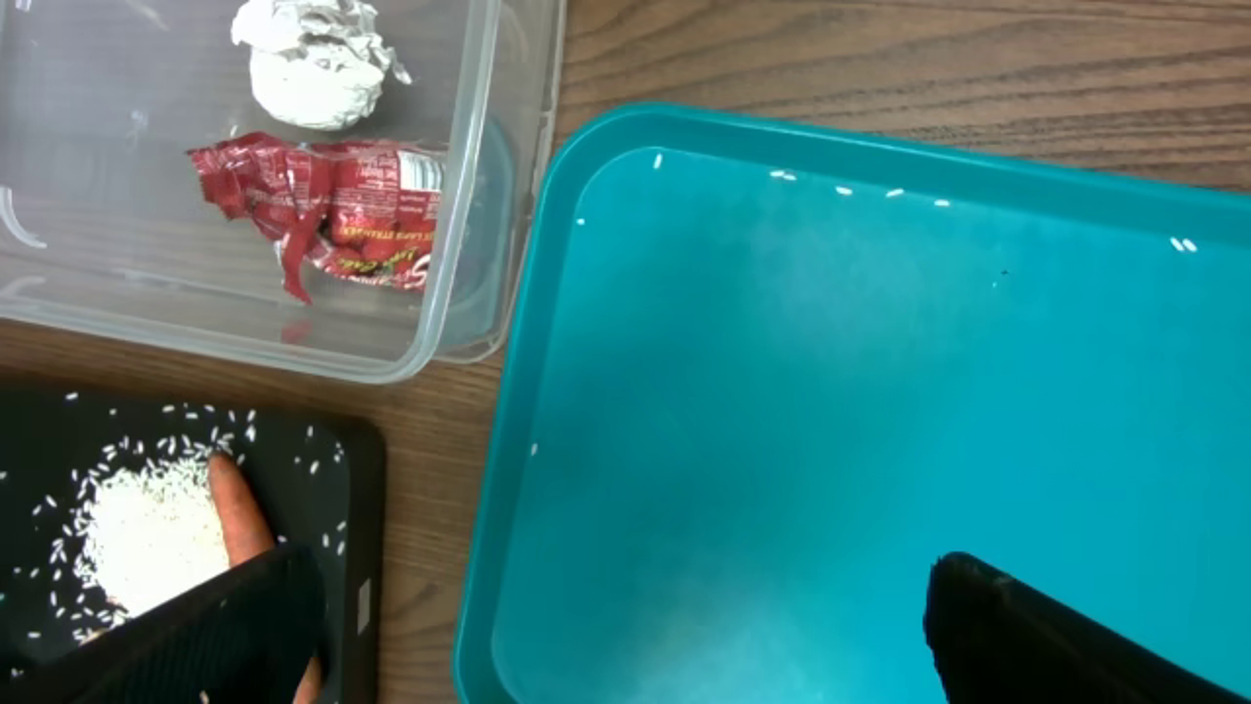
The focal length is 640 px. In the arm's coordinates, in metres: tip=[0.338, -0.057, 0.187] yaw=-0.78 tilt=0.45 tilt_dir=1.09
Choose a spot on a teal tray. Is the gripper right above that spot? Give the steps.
Teal tray: at (880, 358)
Where the gripper would land: (684, 418)
Offset right in the image ≈ 0.083 m
Offset up in the image ≈ 0.029 m
Image right, in the arm's axes = (cos(yaw), sin(yaw)) = (cos(-0.78), sin(-0.78)) = (0.711, -0.703)
Image up, in the arm's axes = (-sin(yaw), cos(yaw)) = (0.703, 0.711)
Move = offset right × image right + offset up × image up = 0.083 × (0.711, -0.703) + 0.029 × (0.703, 0.711) = (0.079, -0.038) m
New position = tip + move = (0.338, -0.057) + (0.079, -0.038) = (0.417, -0.095) m
Distance to move = √(0.079² + (-0.038)²) = 0.088 m
Lined up (within 0.02 m)? 0.088 ≥ 0.02, so no
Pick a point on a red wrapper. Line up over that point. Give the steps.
Red wrapper: at (341, 198)
Where the gripper would land: (684, 418)
Offset right in the image ≈ -0.157 m
Offset up in the image ≈ 0.098 m
Image right, in the arm's axes = (cos(yaw), sin(yaw)) = (cos(-0.78), sin(-0.78)) = (0.711, -0.703)
Image up, in the arm's axes = (-sin(yaw), cos(yaw)) = (0.703, 0.711)
Move = offset right × image right + offset up × image up = -0.157 × (0.711, -0.703) + 0.098 × (0.703, 0.711) = (-0.043, 0.180) m
New position = tip + move = (0.338, -0.057) + (-0.043, 0.180) = (0.295, 0.123) m
Distance to move = √((-0.043)² + 0.180²) = 0.185 m
Lined up to begin with (within 0.02 m)? 0.185 ≥ 0.02, so no
